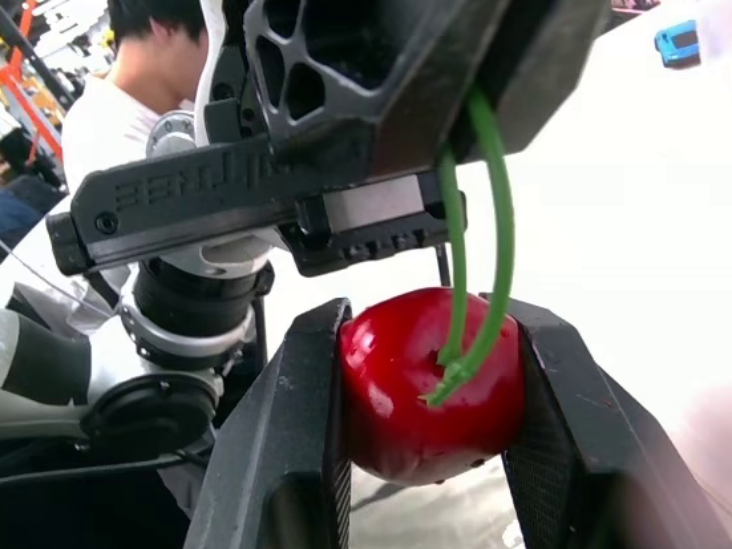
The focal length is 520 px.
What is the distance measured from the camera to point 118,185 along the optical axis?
10.1 centimetres

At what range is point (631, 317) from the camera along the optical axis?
1.067ft

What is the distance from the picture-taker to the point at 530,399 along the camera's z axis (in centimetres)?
6.9

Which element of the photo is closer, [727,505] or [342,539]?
[342,539]

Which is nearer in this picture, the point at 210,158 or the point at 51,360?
the point at 210,158

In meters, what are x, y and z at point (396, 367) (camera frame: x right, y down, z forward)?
(0.004, 0.013, 0.070)

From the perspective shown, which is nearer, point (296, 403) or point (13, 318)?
point (296, 403)

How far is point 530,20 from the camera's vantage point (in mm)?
60

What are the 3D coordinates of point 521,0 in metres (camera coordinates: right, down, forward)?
(0.018, -0.032, 0.060)

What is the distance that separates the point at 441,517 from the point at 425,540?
0.015 m

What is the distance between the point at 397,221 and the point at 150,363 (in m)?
0.204

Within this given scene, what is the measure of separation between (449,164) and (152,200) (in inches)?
2.39

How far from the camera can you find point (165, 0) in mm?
799

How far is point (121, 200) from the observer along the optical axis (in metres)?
0.101

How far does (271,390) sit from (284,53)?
4.3 centimetres

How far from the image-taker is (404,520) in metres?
0.295

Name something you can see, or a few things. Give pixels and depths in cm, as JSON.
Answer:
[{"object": "cherry", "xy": [429, 383], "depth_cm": 7.0}]

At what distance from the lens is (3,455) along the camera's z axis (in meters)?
0.269
